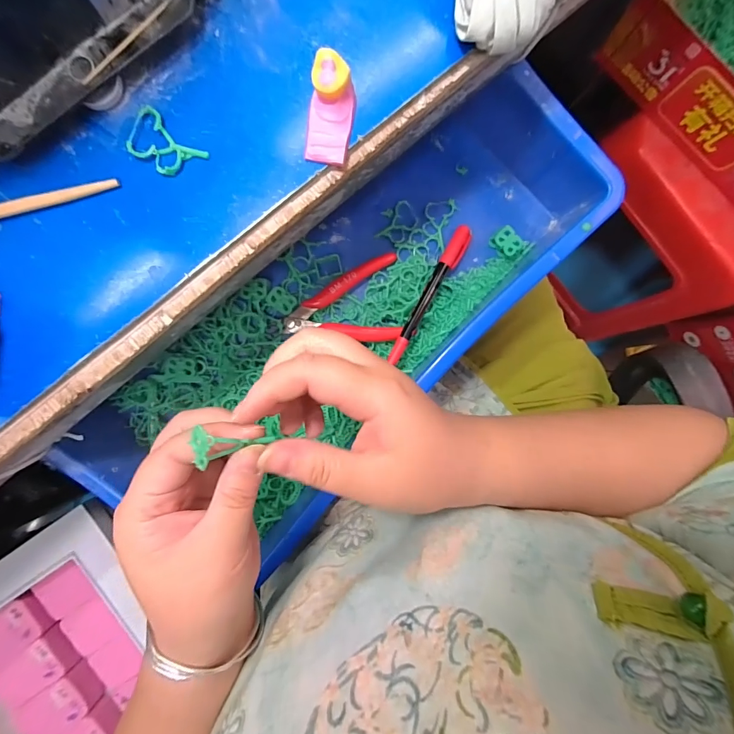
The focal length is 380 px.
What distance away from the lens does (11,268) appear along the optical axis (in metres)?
0.20

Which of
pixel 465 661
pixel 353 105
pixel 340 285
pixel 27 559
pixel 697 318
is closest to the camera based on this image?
pixel 465 661

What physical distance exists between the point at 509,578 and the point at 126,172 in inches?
11.27

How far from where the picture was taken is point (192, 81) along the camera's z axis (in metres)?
0.20

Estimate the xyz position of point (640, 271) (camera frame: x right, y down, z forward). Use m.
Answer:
(0.681, -0.236, 0.933)

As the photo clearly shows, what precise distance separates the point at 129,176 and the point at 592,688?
1.039 feet

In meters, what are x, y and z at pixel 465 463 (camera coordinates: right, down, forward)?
(0.049, 0.048, 0.186)

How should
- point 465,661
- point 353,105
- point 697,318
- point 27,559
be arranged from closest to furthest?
point 465,661
point 353,105
point 27,559
point 697,318

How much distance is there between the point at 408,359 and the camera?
0.34 metres

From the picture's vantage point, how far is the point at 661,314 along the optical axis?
0.64 meters

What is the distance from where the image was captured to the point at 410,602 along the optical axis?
0.20m

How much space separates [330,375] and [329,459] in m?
0.04

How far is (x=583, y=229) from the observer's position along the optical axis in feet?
0.88

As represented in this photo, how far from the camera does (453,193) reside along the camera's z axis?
1.090ft

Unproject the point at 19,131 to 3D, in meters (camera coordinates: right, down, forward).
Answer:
(-0.173, -0.117, 0.187)

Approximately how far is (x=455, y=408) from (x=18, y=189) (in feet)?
1.12

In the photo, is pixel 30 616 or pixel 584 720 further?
pixel 30 616

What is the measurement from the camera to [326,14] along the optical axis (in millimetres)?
200

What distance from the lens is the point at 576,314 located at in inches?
31.90

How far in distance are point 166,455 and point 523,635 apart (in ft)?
0.58

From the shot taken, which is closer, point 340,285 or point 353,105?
point 353,105

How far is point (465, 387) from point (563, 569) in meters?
0.21

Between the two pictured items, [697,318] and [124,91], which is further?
[697,318]
